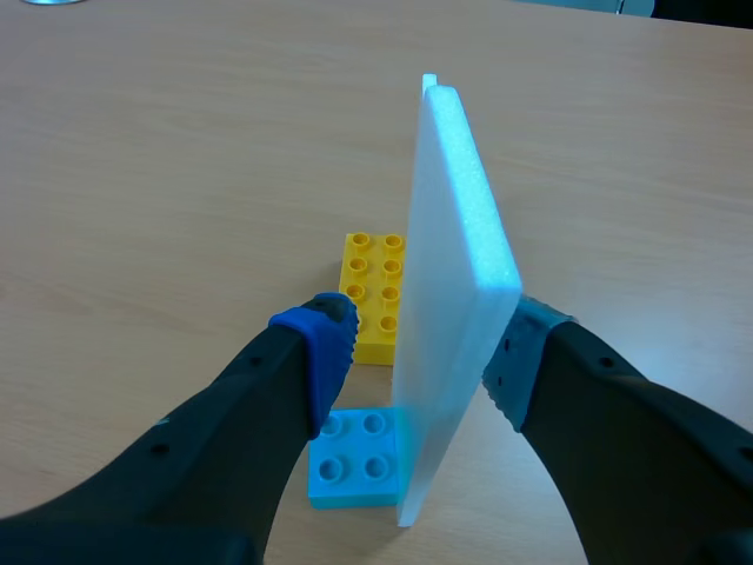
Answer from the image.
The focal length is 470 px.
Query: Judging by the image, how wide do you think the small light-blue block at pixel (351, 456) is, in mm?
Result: Looks like 30 mm.
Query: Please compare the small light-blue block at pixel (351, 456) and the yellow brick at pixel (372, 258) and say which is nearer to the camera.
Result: The small light-blue block sits closer.
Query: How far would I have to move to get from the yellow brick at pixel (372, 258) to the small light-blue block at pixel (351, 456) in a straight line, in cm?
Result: The distance is about 9.1 cm.
